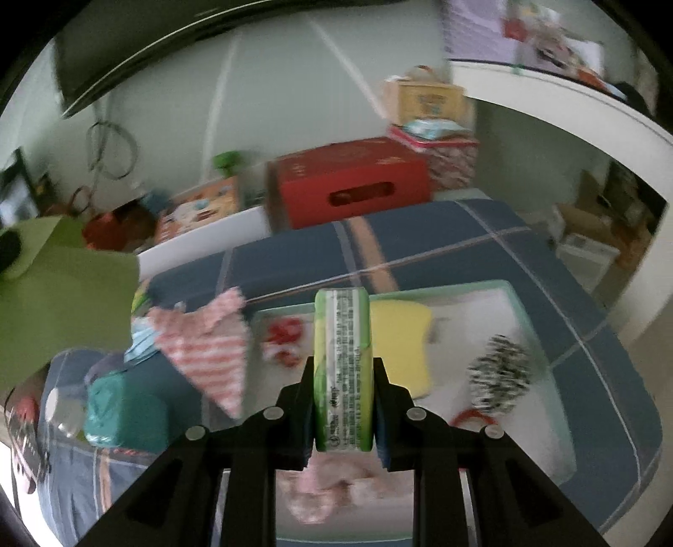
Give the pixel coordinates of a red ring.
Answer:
(473, 419)

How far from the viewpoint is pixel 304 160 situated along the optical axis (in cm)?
57.8

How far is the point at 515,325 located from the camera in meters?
0.242

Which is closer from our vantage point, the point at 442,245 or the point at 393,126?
the point at 442,245

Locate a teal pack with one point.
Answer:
[122, 410]

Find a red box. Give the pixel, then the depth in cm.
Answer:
[349, 185], 50.8 cm

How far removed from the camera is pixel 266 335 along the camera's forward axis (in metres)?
0.275

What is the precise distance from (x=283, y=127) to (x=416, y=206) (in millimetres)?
453

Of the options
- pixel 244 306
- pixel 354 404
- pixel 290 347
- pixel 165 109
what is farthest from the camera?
pixel 165 109

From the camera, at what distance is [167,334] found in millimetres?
265

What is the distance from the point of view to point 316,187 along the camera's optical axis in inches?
19.56

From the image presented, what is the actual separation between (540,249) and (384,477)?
397mm

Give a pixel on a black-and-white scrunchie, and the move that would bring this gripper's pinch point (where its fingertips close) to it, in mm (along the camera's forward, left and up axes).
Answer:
(501,375), offset (52, -134, -29)

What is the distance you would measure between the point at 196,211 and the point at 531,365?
2.216 ft

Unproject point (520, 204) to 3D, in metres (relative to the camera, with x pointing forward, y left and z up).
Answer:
(0.943, -0.843, 0.435)

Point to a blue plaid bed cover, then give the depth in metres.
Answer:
[442,227], 0.389 metres

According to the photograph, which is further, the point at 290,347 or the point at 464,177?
the point at 464,177

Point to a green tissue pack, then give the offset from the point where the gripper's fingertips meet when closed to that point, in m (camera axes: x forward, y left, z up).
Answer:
[343,366], offset (-0.038, 0.000, 0.011)

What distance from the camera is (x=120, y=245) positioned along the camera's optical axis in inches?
18.80

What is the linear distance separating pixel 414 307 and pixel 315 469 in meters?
0.176

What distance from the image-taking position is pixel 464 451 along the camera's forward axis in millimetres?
63

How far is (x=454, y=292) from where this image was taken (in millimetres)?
271

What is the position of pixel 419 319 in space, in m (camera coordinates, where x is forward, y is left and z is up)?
(0.244, -0.077, -0.022)
